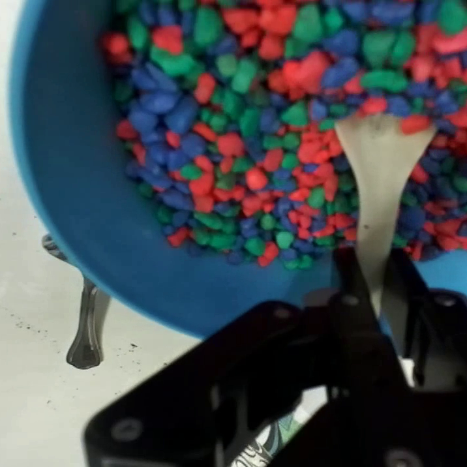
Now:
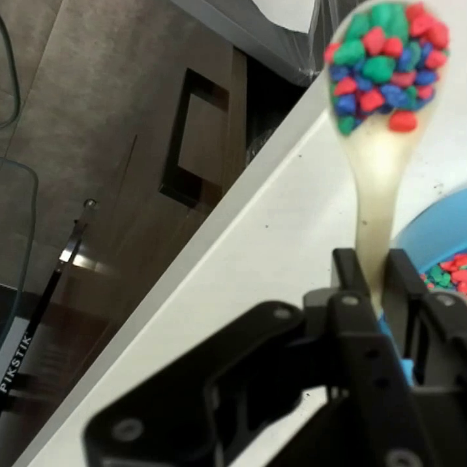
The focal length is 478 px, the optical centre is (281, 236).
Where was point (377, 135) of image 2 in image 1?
moved
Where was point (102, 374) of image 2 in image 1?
out of view
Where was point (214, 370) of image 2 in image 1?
on the gripper
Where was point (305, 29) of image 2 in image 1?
out of view
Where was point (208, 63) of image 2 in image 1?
out of view
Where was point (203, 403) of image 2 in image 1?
on the gripper
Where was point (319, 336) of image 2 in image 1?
on the gripper
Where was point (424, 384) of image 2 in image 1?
on the gripper
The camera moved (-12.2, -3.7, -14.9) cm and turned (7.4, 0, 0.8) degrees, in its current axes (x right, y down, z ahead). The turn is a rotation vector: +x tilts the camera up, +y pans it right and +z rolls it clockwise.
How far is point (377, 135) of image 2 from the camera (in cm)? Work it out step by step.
In image 1: it moved, so can't triangulate
Estimated depth ≈ 14.9 cm
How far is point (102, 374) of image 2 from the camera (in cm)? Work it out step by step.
In image 1: out of view, so can't triangulate
Estimated depth ≈ 42.0 cm
